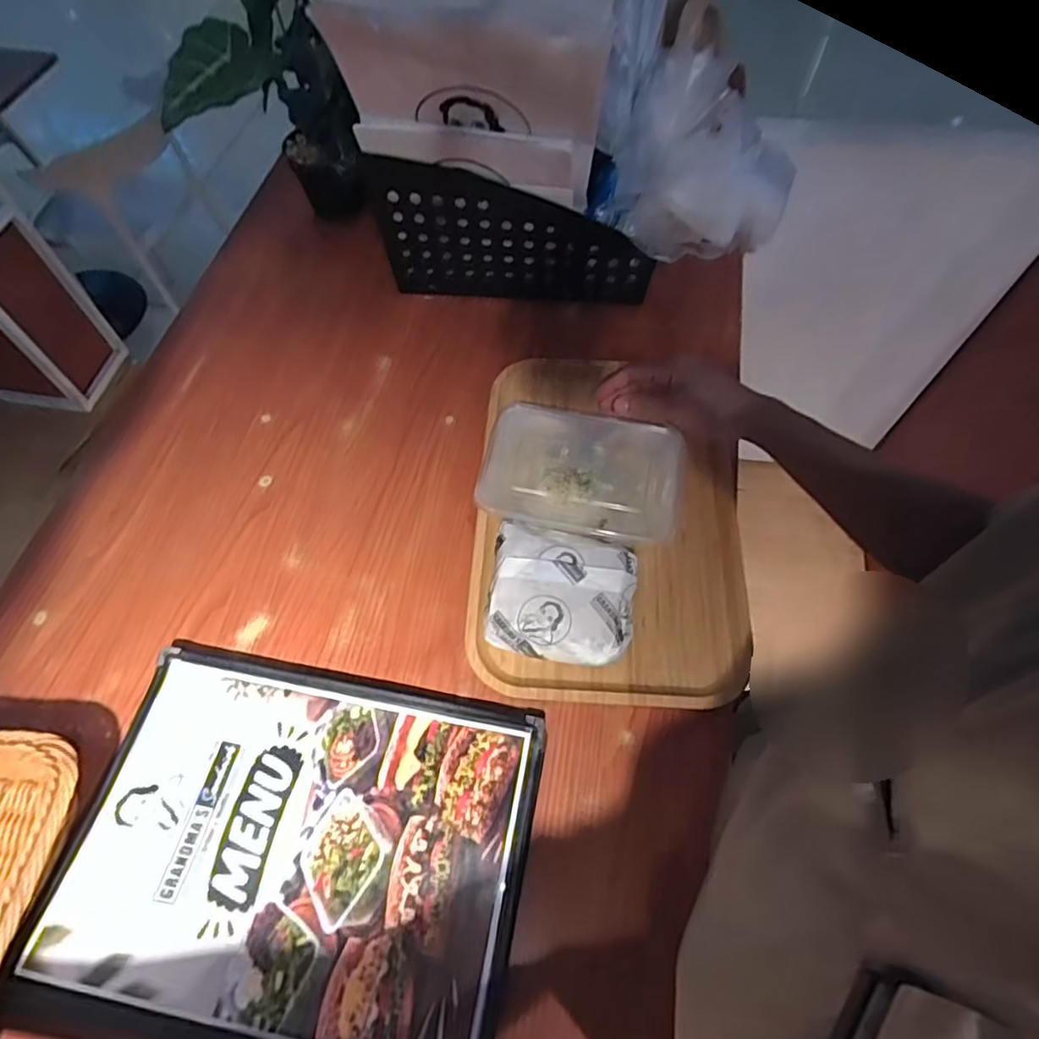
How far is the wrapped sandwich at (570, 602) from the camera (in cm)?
51.1
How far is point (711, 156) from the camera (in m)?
0.55
